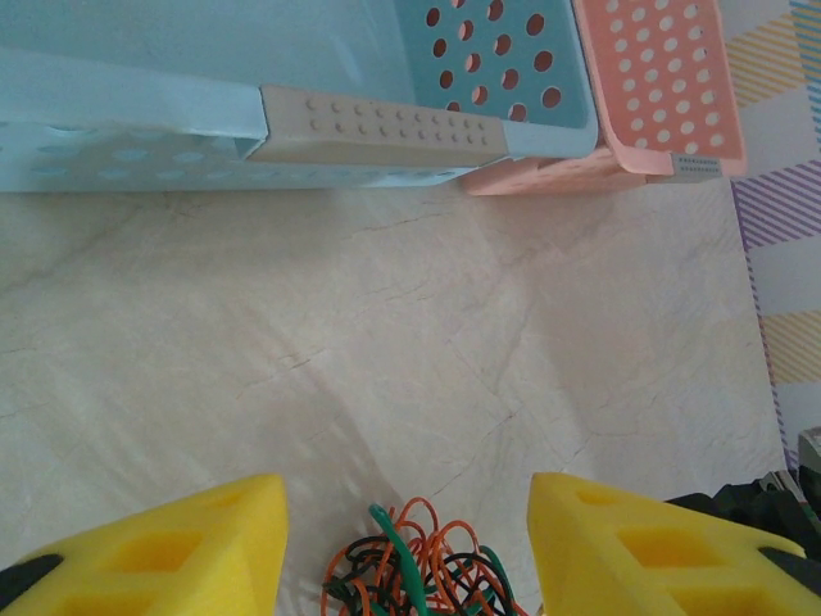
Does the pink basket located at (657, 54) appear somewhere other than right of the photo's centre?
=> No.
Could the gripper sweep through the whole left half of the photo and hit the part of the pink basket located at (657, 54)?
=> No.
